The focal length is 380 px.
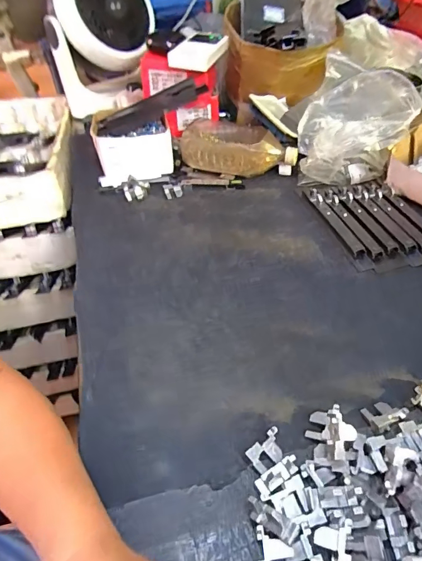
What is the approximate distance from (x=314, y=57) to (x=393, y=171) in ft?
0.948

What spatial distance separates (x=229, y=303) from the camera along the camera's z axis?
47.0cm

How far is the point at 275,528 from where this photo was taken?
0.928 ft

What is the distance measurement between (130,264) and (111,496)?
0.952ft

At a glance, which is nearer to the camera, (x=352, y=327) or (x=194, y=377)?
(x=194, y=377)

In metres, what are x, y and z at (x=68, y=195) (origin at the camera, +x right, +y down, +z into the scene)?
(-0.255, -0.154, 0.722)

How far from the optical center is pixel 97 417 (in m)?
0.369

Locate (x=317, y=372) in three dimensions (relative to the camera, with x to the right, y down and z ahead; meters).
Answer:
(0.113, 0.097, 0.395)

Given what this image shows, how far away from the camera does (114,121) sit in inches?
28.88

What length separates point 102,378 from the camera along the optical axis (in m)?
0.405

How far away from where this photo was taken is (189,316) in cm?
45.9

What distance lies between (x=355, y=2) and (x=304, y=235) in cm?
99.9

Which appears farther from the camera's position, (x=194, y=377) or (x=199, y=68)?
(x=199, y=68)

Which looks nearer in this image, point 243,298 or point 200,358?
point 200,358

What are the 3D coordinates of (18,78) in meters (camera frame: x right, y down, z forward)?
(-0.691, -0.735, 1.458)

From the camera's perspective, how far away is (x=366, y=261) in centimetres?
51.4

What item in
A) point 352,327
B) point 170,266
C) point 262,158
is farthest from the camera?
point 262,158

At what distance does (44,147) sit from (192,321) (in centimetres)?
55.9

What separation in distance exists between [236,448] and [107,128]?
623mm

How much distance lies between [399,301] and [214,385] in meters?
0.254

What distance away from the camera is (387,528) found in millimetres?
283

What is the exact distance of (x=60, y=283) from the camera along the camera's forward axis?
2.625 feet

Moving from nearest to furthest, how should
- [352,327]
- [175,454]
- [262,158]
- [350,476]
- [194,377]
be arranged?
[350,476], [175,454], [194,377], [352,327], [262,158]
